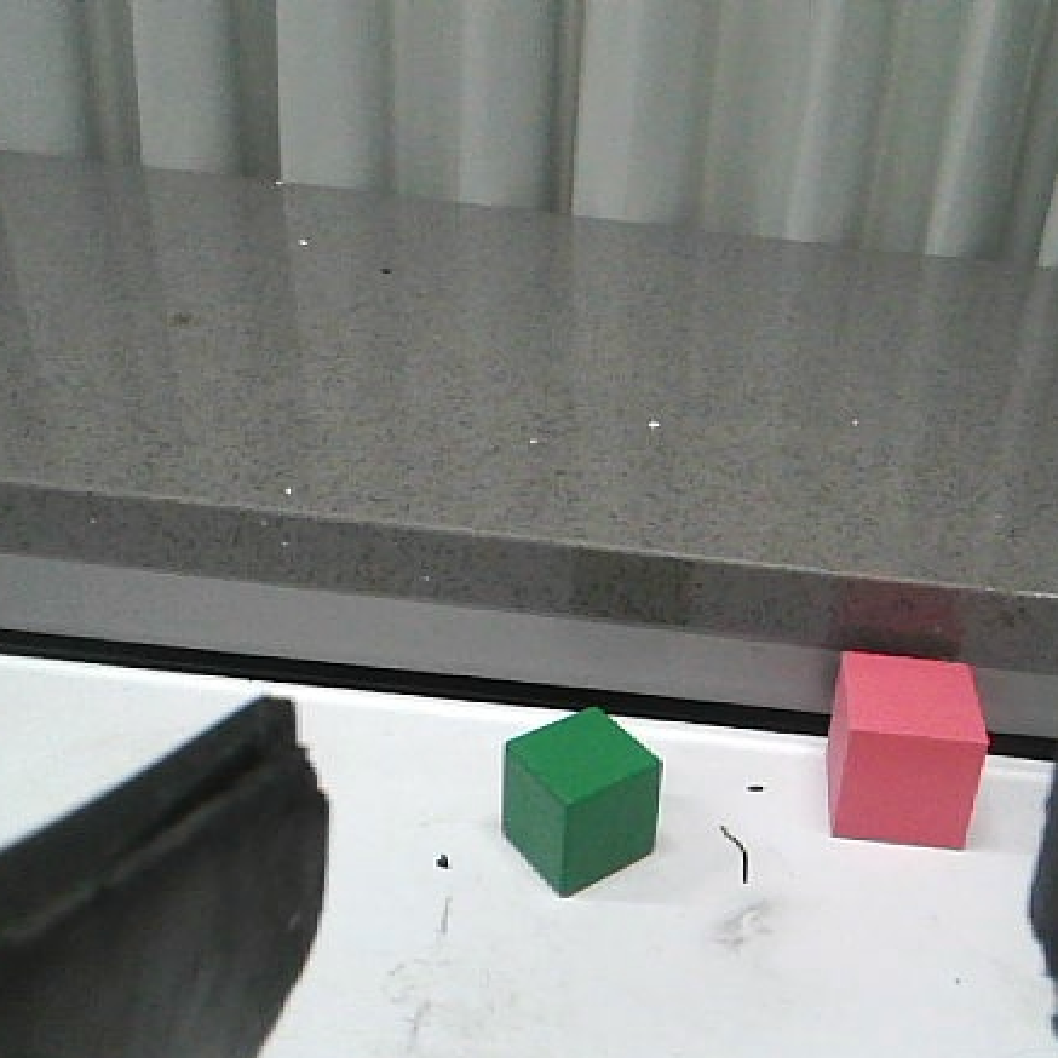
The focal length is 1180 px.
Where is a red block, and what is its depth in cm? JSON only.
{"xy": [906, 732], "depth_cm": 50.6}
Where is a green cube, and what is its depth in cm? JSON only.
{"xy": [584, 785], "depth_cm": 47.4}
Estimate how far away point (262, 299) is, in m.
0.820
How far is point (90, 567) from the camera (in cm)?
57.9
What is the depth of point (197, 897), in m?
0.087
